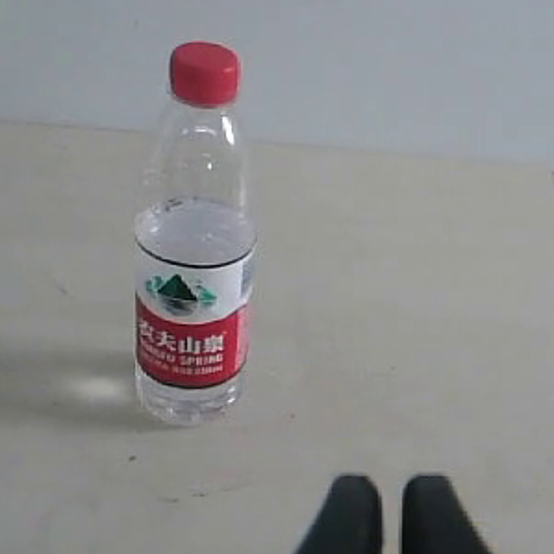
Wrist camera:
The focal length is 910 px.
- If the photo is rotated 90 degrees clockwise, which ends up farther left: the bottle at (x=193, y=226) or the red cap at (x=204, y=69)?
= the bottle
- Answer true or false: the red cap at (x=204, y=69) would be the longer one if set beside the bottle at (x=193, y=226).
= false
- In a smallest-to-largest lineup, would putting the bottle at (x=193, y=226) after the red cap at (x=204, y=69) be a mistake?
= no
